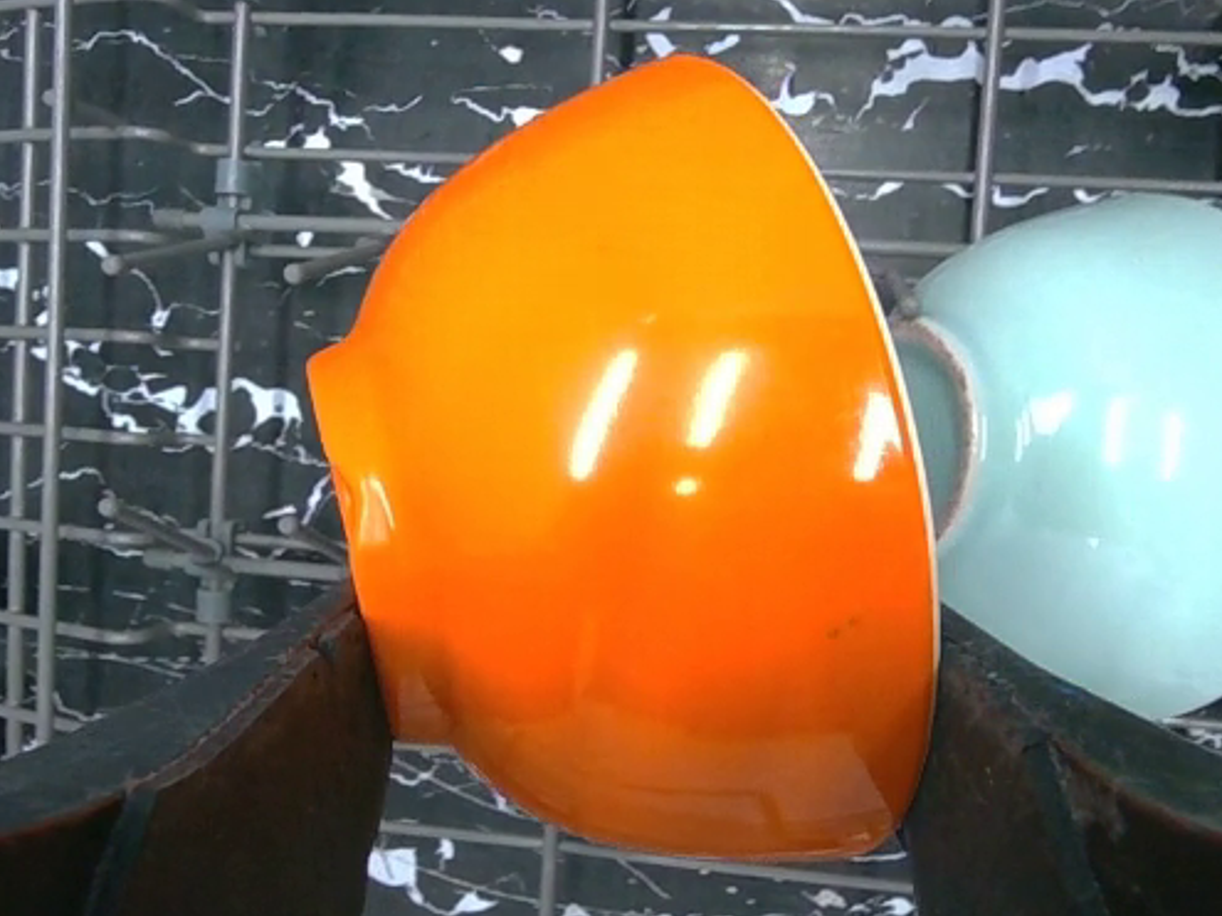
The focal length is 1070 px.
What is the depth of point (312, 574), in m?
0.354
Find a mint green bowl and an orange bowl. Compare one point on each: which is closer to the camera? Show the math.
Mint green bowl: pixel (1124, 356), depth ≈ 20.1 cm
Orange bowl: pixel (608, 386), depth ≈ 10.5 cm
Depths: 10.5 < 20.1
Closer: orange bowl
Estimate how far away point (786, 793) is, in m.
0.115
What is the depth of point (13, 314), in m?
0.366
